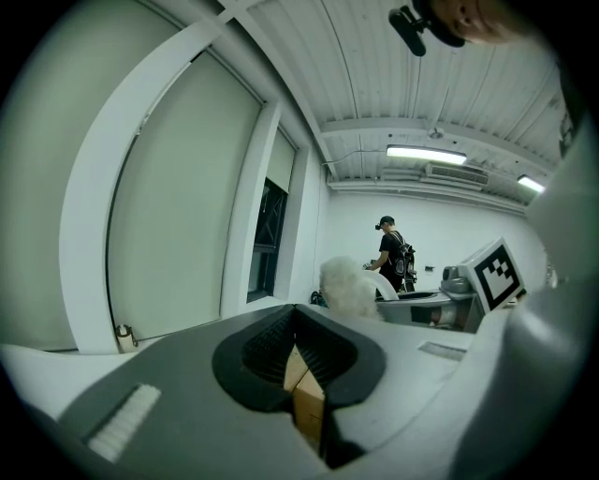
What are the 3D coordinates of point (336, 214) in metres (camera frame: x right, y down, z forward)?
(0.895, -0.535, 3.115)

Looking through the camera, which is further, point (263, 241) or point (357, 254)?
point (357, 254)

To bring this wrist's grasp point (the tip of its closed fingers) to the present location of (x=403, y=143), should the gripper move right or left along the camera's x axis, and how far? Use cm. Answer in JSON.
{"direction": "right", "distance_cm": 166.8}

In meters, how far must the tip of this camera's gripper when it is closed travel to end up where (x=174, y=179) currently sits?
0.999

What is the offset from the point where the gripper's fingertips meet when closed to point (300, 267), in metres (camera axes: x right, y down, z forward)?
(0.048, 0.381, 1.910)

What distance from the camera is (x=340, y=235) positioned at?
3.030 metres

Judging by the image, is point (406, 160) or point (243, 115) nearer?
point (243, 115)

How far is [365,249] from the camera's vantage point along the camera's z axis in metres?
2.796

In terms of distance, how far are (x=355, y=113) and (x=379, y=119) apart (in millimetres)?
328

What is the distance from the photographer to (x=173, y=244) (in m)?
0.697

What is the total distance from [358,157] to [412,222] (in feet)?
5.725

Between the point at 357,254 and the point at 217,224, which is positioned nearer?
the point at 217,224

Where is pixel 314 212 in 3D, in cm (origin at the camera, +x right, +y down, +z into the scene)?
(29.9, -42.5, 232.4)

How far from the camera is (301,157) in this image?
1.907 metres

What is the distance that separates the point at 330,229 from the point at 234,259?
2.458 metres

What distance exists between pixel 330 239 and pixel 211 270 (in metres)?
2.557

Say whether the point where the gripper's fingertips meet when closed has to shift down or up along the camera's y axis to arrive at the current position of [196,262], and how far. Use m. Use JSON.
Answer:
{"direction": "down", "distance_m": 0.114}

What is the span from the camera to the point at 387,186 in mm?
2407

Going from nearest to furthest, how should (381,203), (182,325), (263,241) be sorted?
(182,325)
(263,241)
(381,203)

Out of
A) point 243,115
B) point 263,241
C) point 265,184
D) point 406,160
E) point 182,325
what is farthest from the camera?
point 406,160

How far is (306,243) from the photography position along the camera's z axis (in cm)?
210.6

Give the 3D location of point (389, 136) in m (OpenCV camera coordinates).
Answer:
(1.392, -1.522, 1.623)

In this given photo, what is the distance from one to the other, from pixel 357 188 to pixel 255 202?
8.124 ft

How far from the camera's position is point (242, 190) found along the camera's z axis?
1082 mm

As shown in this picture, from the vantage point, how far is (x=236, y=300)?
3.246 ft

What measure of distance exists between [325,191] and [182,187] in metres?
2.501

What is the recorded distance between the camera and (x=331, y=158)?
2300 mm
